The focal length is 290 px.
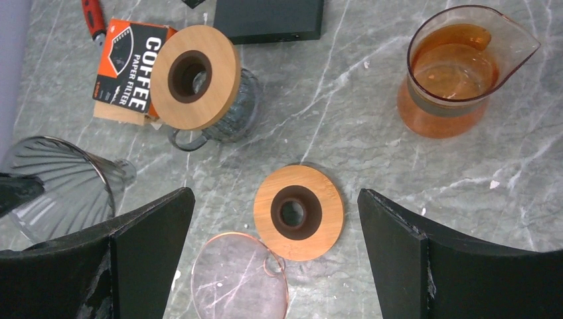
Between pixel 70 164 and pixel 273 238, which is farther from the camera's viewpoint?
pixel 273 238

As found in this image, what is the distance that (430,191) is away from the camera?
12.64 inches

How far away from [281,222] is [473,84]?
27.0 centimetres

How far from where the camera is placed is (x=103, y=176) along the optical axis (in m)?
0.232

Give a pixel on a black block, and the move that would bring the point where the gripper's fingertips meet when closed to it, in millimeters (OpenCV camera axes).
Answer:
(269,20), offset (-18, -203, 236)

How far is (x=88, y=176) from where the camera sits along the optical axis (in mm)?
244

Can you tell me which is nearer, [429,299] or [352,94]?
[429,299]

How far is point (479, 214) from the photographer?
0.302m

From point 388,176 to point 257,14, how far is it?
0.275 meters

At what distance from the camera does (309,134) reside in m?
0.380

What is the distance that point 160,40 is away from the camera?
0.420 meters

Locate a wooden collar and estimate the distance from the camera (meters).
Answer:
(199,80), 0.338 meters

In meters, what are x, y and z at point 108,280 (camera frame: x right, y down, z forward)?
(-0.050, 0.034, 0.080)

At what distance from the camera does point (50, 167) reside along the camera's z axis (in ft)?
0.822

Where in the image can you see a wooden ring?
(299,211)

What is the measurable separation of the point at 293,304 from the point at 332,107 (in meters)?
0.258

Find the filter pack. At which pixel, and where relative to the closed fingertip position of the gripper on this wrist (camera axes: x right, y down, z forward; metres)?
[133, 66], offset (-0.227, -0.157, 0.285)

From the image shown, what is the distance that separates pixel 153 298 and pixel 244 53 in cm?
38.2

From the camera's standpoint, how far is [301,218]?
363mm

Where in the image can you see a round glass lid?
[240, 280]

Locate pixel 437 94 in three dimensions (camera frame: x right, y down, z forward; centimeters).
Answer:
(17.3, -7.3, 32.7)

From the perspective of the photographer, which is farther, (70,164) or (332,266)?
(332,266)
